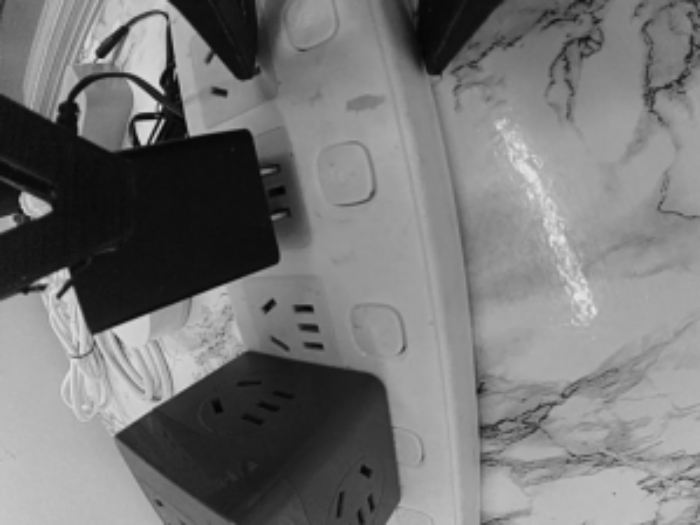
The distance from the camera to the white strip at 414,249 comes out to 88 mm.
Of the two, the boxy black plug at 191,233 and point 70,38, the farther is point 70,38.
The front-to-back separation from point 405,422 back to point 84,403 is 227 mm.
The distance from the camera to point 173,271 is 73 mm.
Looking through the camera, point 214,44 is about 70 mm away.
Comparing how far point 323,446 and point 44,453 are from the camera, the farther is point 44,453.
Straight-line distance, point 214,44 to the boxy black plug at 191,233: 43 mm.
